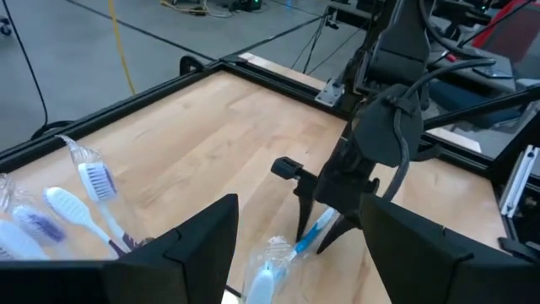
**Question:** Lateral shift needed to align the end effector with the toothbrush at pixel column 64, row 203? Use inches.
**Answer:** left: 5.4 in

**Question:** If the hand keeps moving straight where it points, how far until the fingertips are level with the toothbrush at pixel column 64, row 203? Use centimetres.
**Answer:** about 5.0 cm

